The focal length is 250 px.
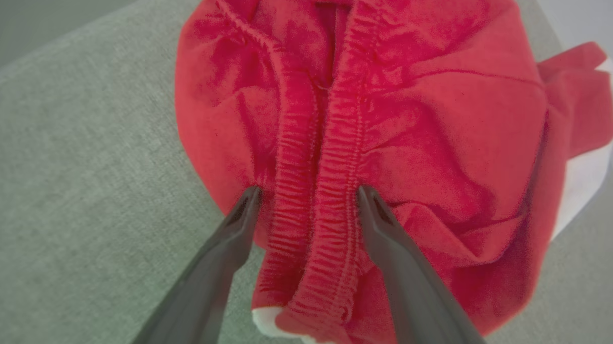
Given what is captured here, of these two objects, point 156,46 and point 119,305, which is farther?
point 156,46

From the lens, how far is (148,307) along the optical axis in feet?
0.317

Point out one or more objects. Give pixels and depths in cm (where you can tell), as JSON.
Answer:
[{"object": "garment", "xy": [437, 120]}, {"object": "grey fabric-covered worktop", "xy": [85, 171], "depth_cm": 9.7}]

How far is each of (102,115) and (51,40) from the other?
0.045 m

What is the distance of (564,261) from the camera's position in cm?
16.5

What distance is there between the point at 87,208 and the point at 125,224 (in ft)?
0.052

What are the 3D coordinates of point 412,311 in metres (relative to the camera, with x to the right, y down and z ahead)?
(0.027, 0.036, 0.059)

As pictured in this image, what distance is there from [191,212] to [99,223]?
36 mm

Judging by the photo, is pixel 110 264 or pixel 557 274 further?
pixel 557 274

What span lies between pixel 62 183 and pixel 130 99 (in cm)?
4.4

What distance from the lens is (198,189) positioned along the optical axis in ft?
0.357

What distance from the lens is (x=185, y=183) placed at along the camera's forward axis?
4.24 inches

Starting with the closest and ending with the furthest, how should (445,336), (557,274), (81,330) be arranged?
1. (445,336)
2. (81,330)
3. (557,274)

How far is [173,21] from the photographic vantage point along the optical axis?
11.9 centimetres

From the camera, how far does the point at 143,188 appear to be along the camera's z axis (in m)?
0.102

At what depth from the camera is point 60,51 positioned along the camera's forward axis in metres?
0.105

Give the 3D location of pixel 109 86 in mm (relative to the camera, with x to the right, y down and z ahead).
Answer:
(-86, -38, 106)

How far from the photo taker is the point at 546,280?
155 millimetres
